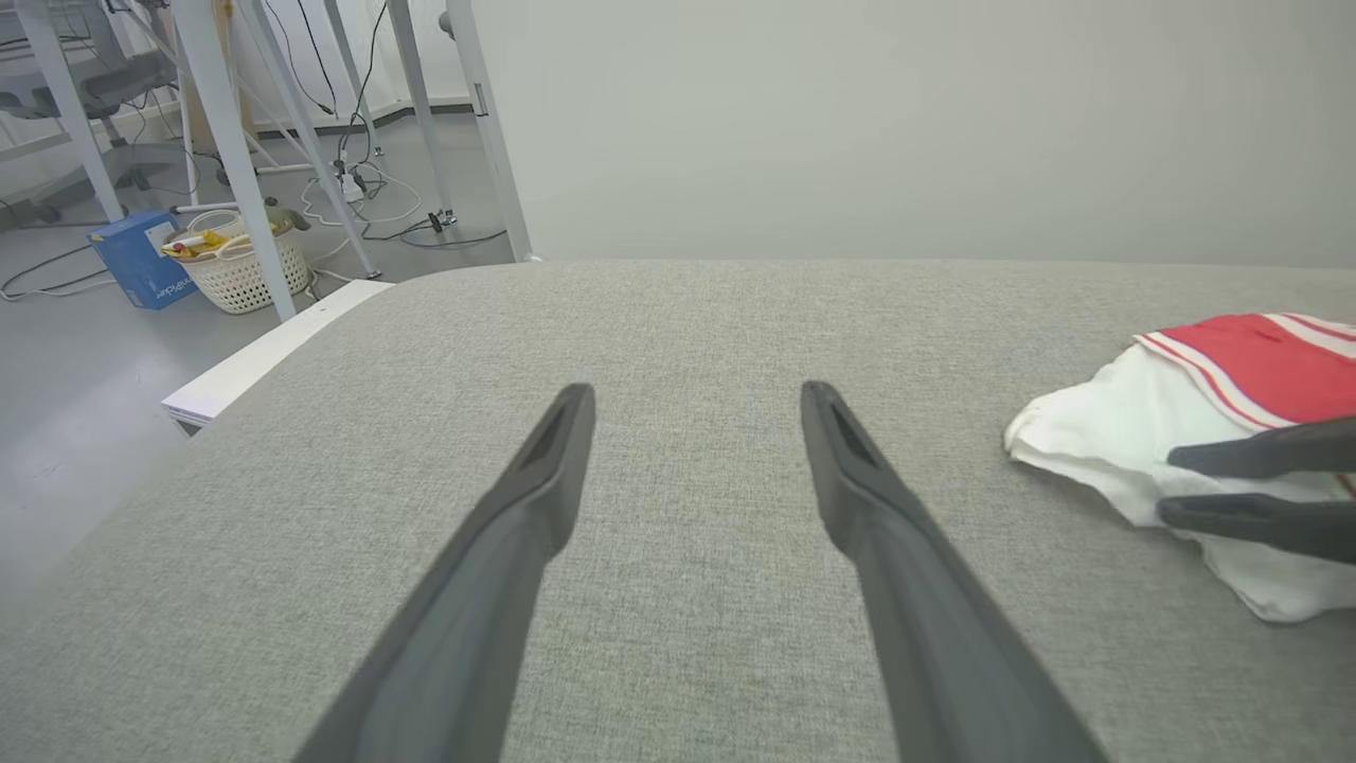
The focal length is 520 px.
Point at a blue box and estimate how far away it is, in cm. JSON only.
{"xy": [136, 258], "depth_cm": 113.0}
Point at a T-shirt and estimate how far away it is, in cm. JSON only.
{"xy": [1112, 433], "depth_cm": 20.6}
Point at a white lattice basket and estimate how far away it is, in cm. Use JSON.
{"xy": [243, 282], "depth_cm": 108.7}
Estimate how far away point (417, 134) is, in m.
2.46
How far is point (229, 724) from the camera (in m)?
0.16
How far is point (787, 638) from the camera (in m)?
0.16
